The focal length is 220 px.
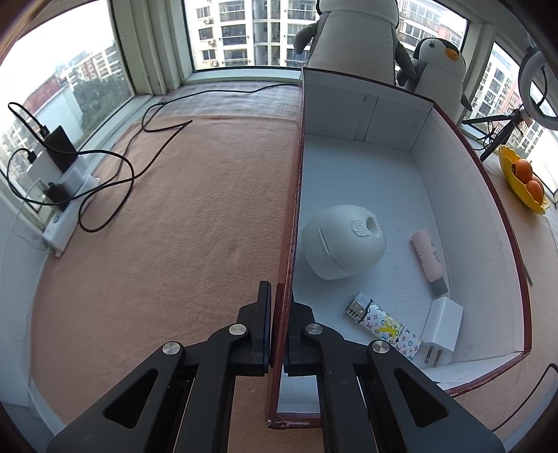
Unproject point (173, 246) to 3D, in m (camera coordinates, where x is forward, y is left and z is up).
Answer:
(0.199, 0.101, -0.015)

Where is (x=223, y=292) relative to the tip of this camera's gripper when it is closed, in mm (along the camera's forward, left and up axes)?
(47, 45, -18)

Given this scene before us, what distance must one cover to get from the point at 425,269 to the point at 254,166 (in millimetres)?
229

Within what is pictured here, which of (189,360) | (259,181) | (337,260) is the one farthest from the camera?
(259,181)

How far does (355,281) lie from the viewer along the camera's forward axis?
181 millimetres

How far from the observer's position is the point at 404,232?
20.7cm

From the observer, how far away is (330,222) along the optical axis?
14.2 cm

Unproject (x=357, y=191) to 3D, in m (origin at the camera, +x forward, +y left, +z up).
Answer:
(0.233, -0.096, 0.047)

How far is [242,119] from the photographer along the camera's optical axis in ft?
1.02

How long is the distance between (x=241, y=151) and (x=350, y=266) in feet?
0.67

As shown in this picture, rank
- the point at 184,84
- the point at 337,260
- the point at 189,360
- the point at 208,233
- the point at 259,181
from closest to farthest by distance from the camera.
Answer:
the point at 189,360 < the point at 337,260 < the point at 208,233 < the point at 259,181 < the point at 184,84

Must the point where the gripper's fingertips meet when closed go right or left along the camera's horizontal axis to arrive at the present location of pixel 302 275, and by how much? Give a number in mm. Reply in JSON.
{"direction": "right", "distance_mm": 25}

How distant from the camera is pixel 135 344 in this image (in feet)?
0.49

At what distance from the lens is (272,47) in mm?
356

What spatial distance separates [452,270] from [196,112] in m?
0.46

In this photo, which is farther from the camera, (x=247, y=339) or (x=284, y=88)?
(x=284, y=88)

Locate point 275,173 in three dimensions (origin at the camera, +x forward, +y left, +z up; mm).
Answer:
(246, -1, 69)

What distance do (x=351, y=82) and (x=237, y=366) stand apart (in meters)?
0.29

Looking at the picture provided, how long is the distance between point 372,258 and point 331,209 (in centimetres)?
4.8

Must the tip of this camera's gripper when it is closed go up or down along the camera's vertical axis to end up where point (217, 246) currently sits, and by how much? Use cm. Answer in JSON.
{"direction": "up", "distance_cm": 2.1}

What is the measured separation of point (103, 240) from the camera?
0.657ft

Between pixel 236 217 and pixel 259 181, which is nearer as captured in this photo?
pixel 236 217

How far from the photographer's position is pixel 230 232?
8.14 inches

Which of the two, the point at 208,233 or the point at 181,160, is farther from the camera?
the point at 181,160

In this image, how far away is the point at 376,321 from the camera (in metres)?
0.15

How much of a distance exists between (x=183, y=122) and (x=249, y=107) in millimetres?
119

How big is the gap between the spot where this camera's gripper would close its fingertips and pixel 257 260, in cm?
6.5
